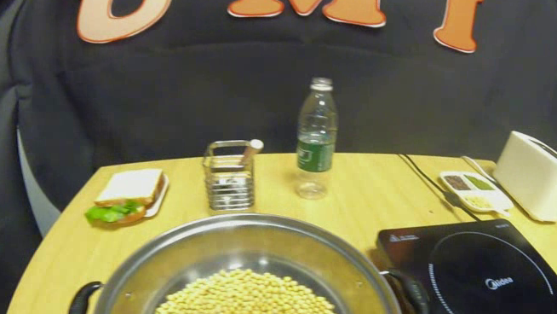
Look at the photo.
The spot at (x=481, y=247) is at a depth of 269 mm.
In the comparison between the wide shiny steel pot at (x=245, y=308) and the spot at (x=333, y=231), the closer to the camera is the wide shiny steel pot at (x=245, y=308).
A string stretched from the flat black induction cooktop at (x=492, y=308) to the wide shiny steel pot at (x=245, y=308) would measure 279 mm.
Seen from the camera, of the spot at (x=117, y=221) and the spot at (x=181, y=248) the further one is the spot at (x=117, y=221).
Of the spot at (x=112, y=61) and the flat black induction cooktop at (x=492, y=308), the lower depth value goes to the flat black induction cooktop at (x=492, y=308).
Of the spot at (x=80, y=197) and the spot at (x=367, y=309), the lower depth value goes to the spot at (x=367, y=309).
